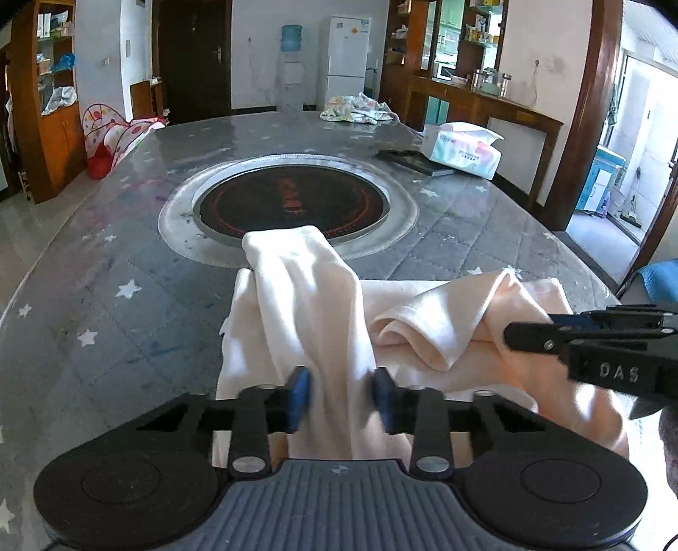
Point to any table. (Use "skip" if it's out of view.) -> (106, 322)
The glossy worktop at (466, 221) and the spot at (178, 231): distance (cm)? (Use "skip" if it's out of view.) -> ~33.3 centimetres
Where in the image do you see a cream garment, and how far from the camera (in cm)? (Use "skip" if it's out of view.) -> (314, 305), 19.5 centimetres
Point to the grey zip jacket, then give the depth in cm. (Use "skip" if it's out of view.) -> skip
